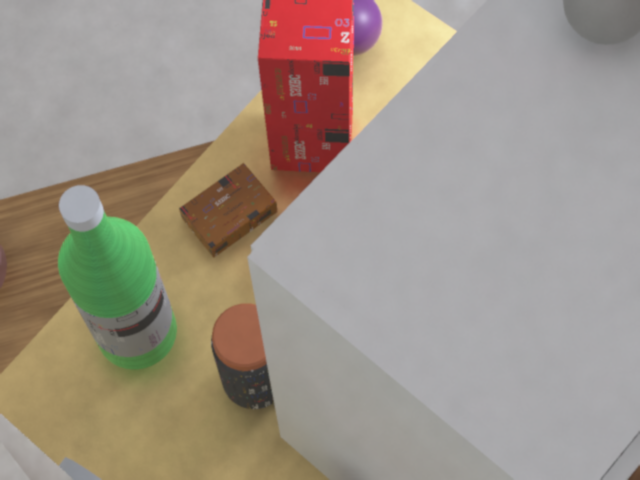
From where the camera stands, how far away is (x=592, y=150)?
87.5cm

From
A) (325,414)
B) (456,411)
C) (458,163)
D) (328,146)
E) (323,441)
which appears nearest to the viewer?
(456,411)

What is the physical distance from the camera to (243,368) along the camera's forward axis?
3.828 feet

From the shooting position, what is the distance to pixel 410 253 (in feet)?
2.795

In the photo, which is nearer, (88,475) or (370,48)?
(88,475)

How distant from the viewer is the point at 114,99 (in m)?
2.318

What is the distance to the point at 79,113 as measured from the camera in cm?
230.9

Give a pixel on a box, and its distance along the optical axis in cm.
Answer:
(228, 210), 133.0 cm

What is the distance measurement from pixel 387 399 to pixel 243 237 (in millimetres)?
500

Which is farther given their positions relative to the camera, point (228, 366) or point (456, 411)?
point (228, 366)

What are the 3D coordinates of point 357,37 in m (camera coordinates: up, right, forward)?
(0.197, 0.036, 1.368)

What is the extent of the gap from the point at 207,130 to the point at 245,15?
0.223 metres

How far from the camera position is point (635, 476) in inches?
42.98

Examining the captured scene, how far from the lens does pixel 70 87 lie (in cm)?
232.8

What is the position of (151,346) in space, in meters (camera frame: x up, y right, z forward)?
(-0.095, -0.151, 1.258)

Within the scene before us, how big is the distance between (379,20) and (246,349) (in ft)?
1.286

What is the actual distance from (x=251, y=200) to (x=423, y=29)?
0.263 metres

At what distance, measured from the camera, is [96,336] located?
1234mm
